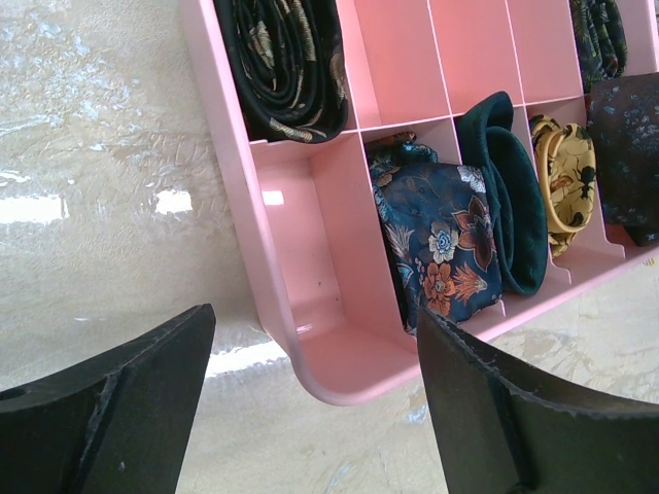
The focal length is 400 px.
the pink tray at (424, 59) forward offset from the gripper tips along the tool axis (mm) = 153
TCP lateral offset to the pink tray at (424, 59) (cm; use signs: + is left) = -6.0
